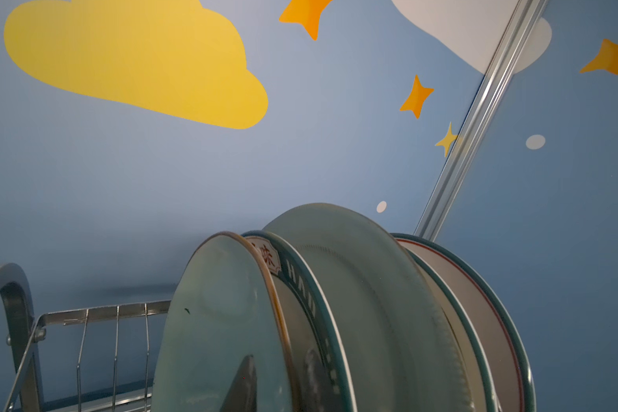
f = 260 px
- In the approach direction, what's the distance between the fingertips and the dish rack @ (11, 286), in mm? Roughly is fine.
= 66
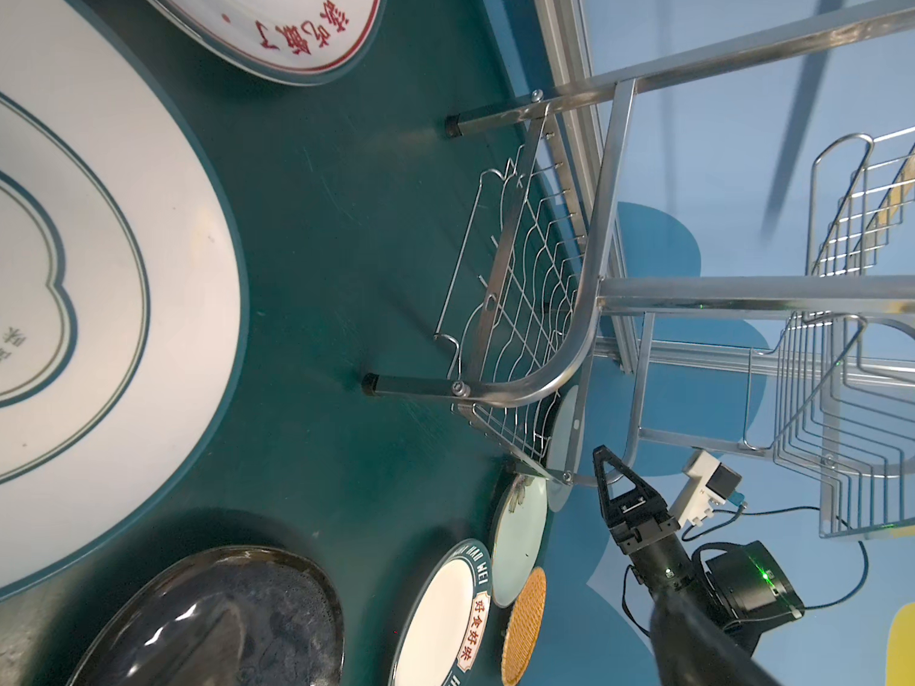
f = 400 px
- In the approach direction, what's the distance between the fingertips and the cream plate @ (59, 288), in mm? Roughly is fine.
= 86
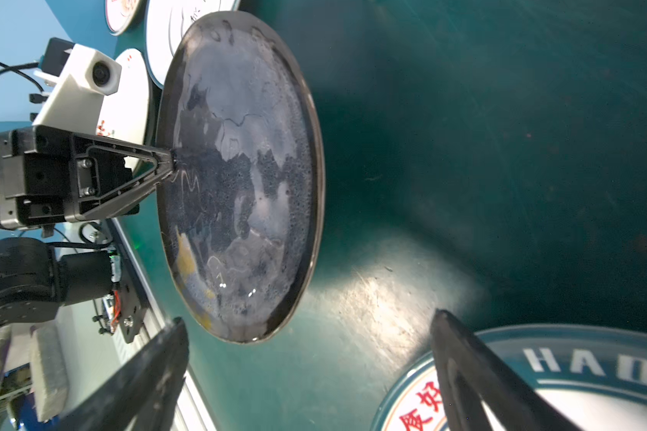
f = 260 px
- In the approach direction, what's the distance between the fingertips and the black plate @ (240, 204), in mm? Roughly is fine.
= 66
